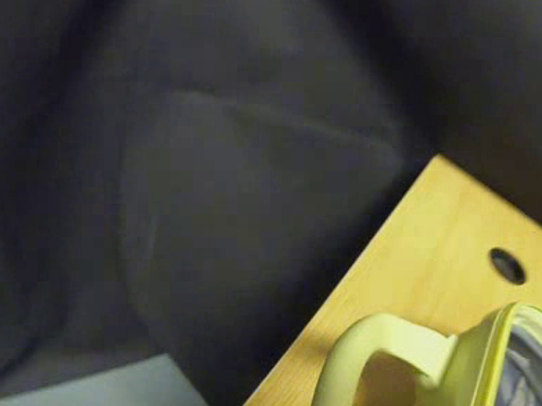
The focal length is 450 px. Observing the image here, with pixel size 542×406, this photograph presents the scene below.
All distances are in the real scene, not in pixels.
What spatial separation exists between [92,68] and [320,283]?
53.0 cm

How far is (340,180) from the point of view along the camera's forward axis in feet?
2.09

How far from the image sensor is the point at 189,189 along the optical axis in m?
0.64

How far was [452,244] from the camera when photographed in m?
0.47

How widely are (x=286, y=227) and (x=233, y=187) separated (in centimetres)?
11.2

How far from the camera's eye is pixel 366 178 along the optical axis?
0.63 m

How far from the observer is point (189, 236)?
27.16 inches

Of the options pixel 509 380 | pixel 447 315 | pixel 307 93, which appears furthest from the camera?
pixel 307 93

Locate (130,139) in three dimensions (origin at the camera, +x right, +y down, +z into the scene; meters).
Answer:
(-0.190, -0.101, 0.577)

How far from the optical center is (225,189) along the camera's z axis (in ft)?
2.11

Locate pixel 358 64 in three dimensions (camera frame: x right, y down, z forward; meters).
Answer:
(0.107, -0.205, 0.539)

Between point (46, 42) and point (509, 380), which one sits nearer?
point (509, 380)

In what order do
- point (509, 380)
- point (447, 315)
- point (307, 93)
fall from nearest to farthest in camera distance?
point (509, 380), point (447, 315), point (307, 93)

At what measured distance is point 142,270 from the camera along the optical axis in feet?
2.40

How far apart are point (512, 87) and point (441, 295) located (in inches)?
11.61

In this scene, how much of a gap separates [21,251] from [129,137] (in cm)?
24.3

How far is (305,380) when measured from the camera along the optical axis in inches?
10.72

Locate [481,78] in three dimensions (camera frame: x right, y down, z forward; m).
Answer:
(0.246, -0.179, 0.473)

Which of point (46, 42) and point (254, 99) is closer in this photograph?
point (46, 42)

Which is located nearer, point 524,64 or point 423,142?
point 524,64

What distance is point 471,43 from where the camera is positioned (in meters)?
0.45

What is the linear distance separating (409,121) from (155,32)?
0.35 metres

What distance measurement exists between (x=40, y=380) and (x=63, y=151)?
0.66m
